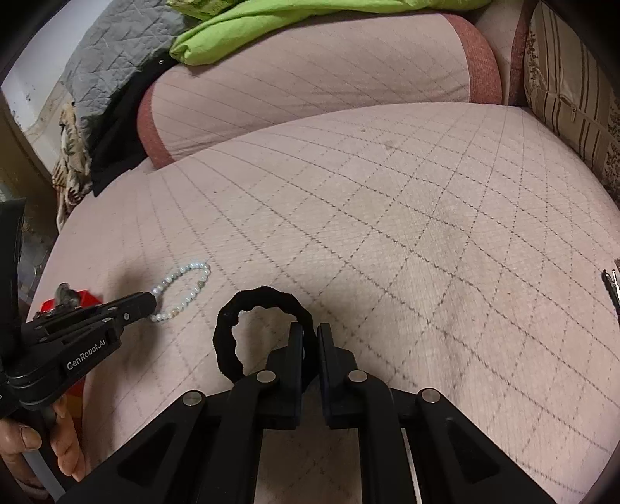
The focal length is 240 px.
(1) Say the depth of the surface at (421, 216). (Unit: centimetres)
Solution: Approximately 16.5 cm.
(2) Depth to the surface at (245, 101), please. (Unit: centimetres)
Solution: Approximately 34.2 cm.
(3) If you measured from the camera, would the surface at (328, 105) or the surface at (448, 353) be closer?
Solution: The surface at (448, 353).
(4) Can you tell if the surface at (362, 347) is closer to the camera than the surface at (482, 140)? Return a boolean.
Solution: True
